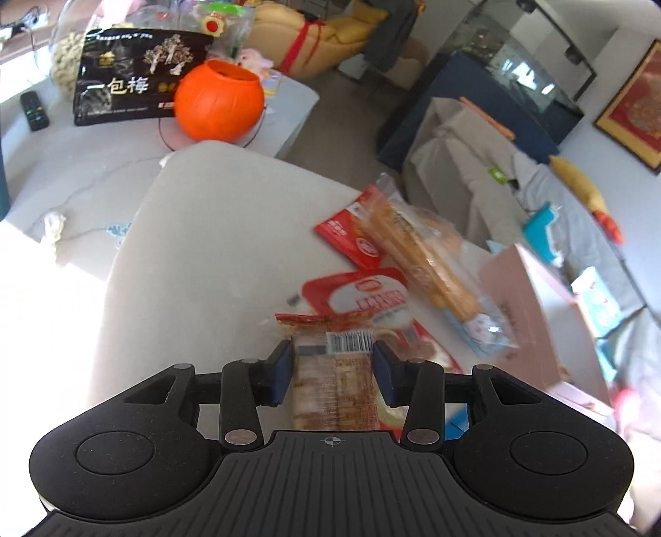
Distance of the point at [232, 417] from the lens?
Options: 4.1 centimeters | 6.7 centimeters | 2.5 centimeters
6.7 centimeters
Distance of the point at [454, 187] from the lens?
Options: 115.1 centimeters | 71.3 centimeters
115.1 centimeters
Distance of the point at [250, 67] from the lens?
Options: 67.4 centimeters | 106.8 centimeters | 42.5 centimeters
67.4 centimeters
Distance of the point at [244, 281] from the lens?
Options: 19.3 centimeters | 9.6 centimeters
19.3 centimeters
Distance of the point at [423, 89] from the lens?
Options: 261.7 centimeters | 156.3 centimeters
156.3 centimeters
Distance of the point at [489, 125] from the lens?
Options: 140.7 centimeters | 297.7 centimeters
140.7 centimeters
